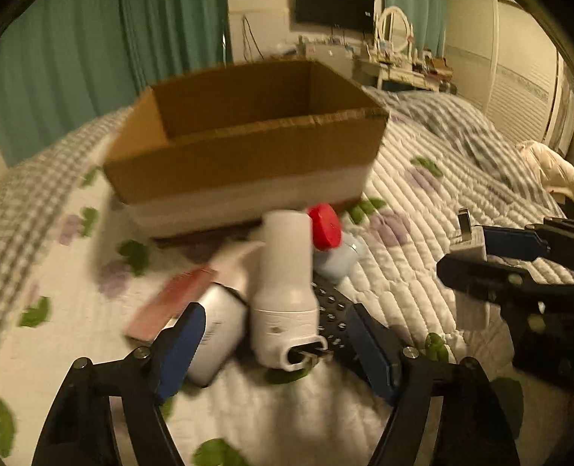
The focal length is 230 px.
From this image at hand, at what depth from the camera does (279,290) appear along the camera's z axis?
138 mm

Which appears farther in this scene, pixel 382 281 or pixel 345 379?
pixel 382 281

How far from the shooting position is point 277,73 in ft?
0.835

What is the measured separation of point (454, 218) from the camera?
0.205m

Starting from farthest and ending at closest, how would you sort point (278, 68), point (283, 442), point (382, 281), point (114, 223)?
point (278, 68) > point (114, 223) > point (382, 281) > point (283, 442)

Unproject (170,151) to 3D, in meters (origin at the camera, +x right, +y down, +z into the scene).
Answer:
(-0.071, -0.051, 0.123)

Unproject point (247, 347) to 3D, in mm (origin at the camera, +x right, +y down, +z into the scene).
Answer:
(-28, 82, 150)

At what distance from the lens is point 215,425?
0.108 m

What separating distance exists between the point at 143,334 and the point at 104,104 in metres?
1.754

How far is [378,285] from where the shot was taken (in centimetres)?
18.1

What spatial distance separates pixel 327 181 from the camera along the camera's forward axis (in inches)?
7.19

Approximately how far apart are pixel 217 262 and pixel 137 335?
3.32 inches

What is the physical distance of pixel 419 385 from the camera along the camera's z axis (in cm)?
5.3

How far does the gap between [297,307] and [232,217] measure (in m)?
0.093

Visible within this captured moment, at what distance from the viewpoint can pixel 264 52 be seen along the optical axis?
1.563 metres

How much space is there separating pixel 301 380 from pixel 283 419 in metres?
0.031

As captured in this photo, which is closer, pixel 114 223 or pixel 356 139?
pixel 356 139

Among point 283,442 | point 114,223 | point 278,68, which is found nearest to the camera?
point 283,442

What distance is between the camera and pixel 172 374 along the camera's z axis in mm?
64

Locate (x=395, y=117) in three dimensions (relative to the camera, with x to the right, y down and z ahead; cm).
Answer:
(19.2, -20.4, 33.8)

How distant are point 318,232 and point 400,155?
0.678 feet

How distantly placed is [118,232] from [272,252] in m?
0.182
